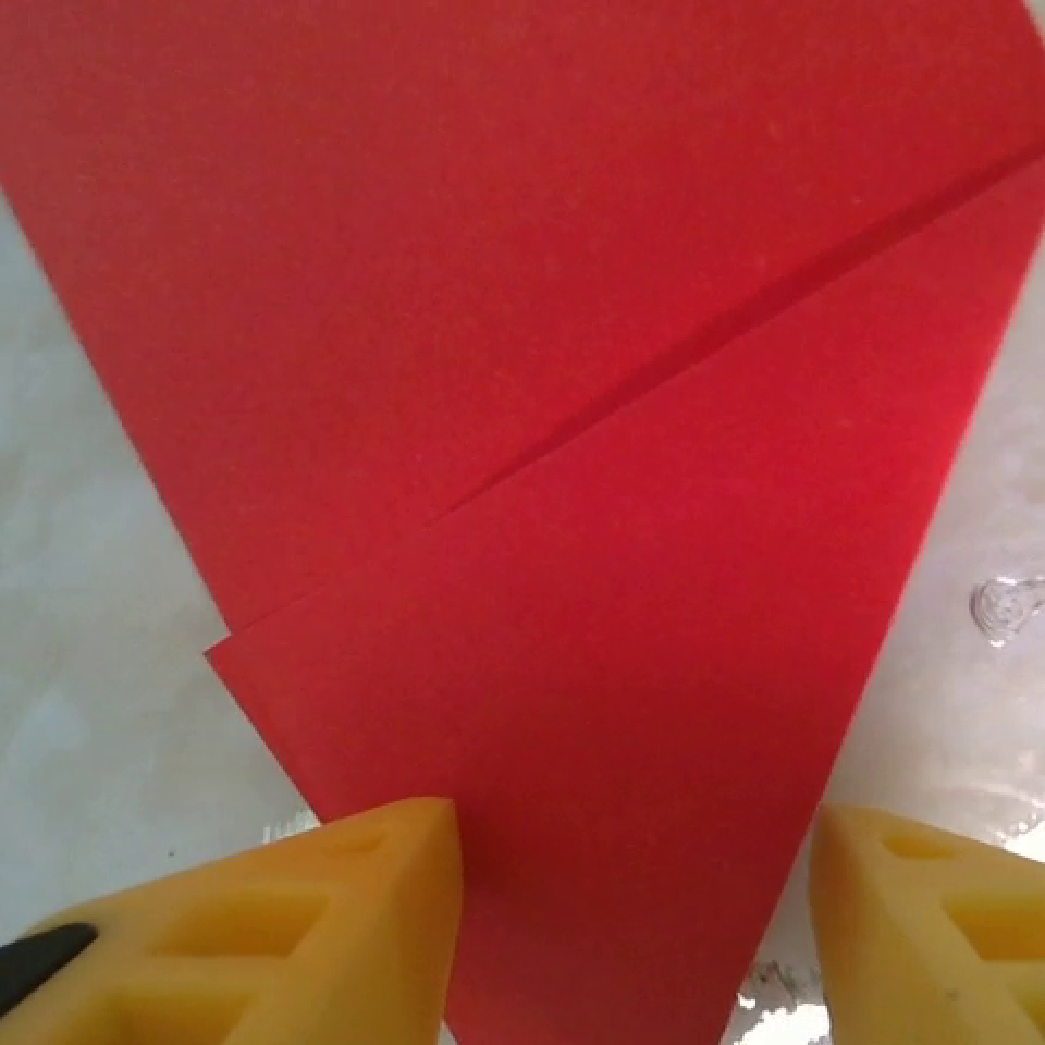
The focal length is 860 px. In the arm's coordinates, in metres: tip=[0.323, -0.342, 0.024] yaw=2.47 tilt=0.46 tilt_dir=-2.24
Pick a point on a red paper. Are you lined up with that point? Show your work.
Red paper: pixel (366, 244)
Spot straight below the gripper: (637, 842)
Error right in the image ~ -0.030 m
Error up in the image ~ 0.065 m
Image right, in the arm's axes = (cos(yaw), sin(yaw)) = (cos(2.47), sin(2.47)) = (-0.783, 0.622)
Image up, in the arm's axes = (-sin(yaw), cos(yaw)) = (-0.622, -0.783)
Move = error right * image right + error up * image up = -0.030 * (-0.783, 0.622) + 0.065 * (-0.622, -0.783) = (-0.017, -0.070) m
New position = tip + move = (0.323, -0.342) + (-0.017, -0.070) = (0.306, -0.412) m
Distance to move = sqrt((-0.017)**2 + (-0.070)**2) = 0.072 m
Lined up (within 0.02 m)? 0.072 >= 0.02, so no
